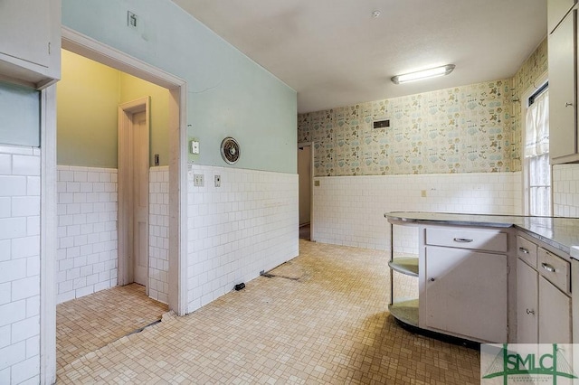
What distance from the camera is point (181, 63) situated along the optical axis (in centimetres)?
229

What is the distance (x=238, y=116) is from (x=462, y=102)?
3.61 m

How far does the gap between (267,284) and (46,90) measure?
2.59 metres

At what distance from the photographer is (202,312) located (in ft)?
7.76

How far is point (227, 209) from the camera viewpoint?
2801 mm

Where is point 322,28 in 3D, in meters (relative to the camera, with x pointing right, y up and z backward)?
(0.33, 1.66, -2.54)

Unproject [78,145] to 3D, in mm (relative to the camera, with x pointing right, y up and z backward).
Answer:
(-2221, 490, -2646)

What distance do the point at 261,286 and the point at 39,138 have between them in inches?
93.5

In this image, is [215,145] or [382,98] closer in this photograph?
[215,145]

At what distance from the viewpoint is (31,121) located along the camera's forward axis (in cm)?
139

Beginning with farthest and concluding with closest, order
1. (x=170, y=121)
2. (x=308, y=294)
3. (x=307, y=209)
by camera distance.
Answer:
(x=307, y=209)
(x=308, y=294)
(x=170, y=121)

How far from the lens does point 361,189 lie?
486cm

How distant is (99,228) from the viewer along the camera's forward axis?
2799mm

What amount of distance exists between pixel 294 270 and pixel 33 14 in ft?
10.8

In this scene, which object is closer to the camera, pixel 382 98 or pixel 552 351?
pixel 552 351

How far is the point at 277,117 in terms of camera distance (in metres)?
3.73

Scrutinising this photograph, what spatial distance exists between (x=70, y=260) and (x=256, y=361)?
2258 millimetres

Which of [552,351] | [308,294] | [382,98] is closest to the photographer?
[552,351]

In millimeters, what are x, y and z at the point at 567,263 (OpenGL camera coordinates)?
(1193, -304, -1079)

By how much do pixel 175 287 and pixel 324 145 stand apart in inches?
154

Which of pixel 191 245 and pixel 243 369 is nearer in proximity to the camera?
pixel 243 369

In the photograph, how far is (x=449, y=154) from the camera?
4.17 metres

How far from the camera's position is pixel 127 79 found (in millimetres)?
2893
